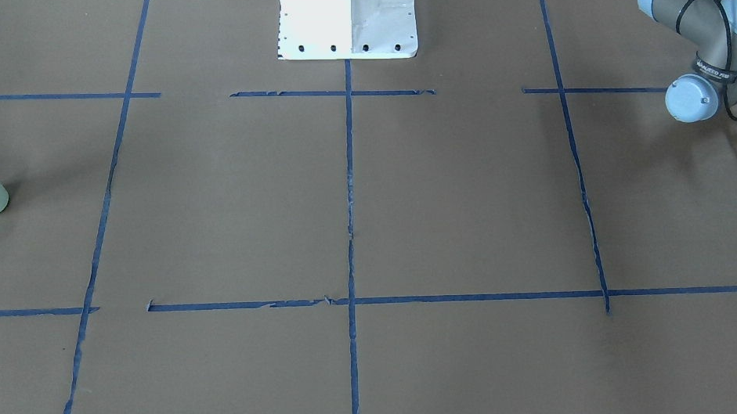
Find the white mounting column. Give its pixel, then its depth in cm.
(334, 5), 99.7 cm
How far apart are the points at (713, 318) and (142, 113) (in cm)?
101.7
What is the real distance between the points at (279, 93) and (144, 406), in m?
0.572
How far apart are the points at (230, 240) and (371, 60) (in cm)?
43.4
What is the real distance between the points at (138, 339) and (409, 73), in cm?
65.6
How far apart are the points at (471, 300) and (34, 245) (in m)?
0.693
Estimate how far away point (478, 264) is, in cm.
87.1
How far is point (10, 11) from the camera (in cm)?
104.2
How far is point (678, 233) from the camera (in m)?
0.914
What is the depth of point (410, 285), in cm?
85.0
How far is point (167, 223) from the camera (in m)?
0.877
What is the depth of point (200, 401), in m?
0.767
